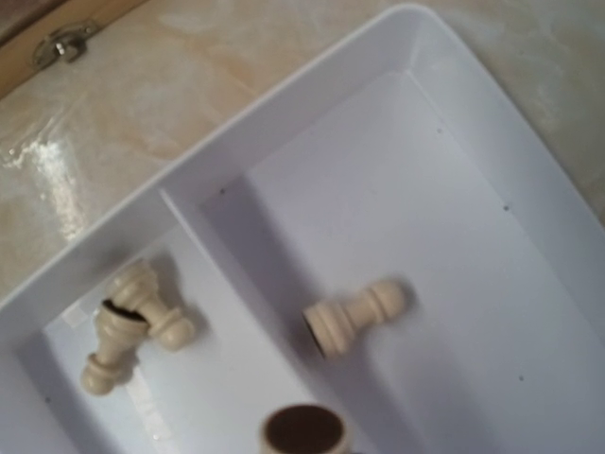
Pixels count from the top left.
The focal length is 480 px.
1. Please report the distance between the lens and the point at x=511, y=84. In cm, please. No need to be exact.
15 centimetres
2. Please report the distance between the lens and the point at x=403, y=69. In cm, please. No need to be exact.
15 centimetres
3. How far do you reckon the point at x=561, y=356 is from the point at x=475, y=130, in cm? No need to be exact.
8 centimetres
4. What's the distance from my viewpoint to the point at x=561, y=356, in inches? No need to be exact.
5 inches
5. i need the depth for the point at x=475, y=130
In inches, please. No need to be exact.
6 inches
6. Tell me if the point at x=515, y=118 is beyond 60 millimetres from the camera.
yes
